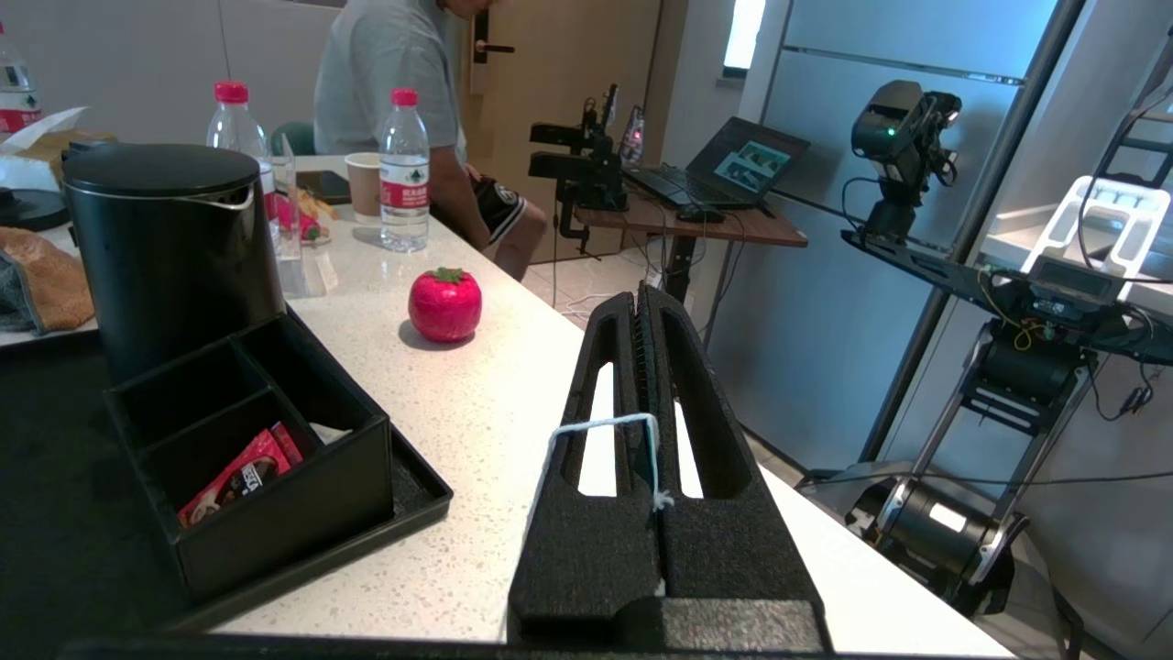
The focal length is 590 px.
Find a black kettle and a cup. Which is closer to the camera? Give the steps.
Black kettle: at (165, 198), depth ≈ 38.5 cm
Cup: at (360, 161), depth ≈ 86.9 cm
Depths: 38.5 < 86.9
Closer: black kettle
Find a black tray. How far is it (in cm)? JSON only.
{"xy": [92, 585], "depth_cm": 32.7}
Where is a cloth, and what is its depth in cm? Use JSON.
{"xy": [47, 303], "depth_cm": 54.6}
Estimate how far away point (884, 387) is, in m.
1.45
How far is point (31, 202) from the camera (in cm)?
75.3
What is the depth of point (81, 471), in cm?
39.9
